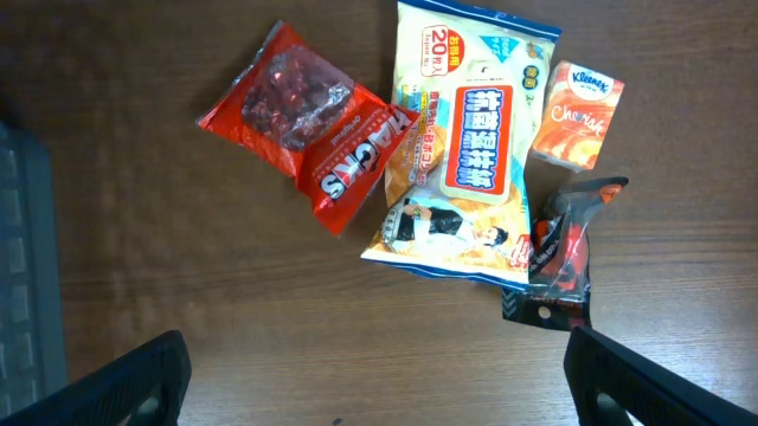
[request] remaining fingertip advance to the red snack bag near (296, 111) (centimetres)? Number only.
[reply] 23.3
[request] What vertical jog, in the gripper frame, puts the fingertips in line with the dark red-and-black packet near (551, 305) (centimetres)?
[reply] down 13.7
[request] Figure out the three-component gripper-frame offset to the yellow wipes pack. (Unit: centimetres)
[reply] right 7.4, up 5.4, forward 24.9
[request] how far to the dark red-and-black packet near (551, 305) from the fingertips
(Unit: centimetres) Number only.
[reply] 27.0
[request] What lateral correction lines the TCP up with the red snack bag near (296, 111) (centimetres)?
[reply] left 6.4
